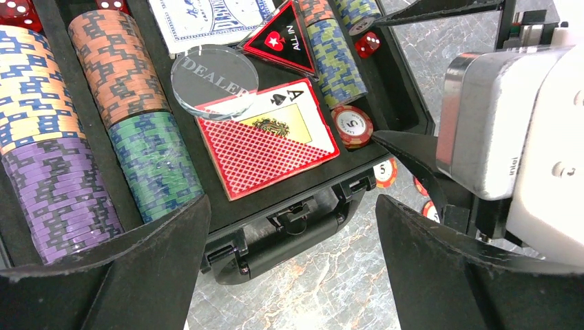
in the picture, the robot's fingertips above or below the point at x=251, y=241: above
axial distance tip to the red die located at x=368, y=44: 18.8 centimeters
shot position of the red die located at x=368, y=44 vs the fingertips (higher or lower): higher
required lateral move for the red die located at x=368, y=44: right
